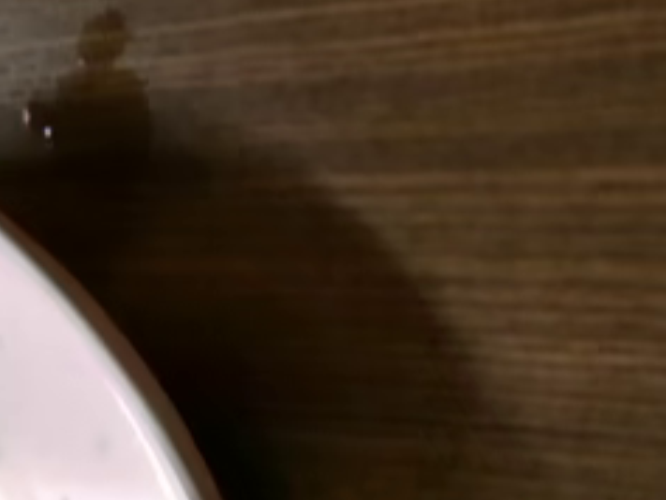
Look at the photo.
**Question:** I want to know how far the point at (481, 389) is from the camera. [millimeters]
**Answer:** The depth is 137 mm.

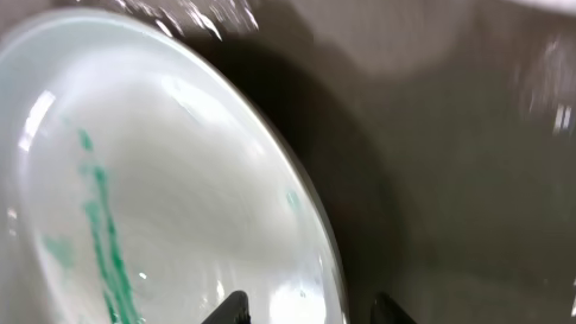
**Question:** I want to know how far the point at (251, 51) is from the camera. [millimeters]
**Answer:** The depth is 120 mm.

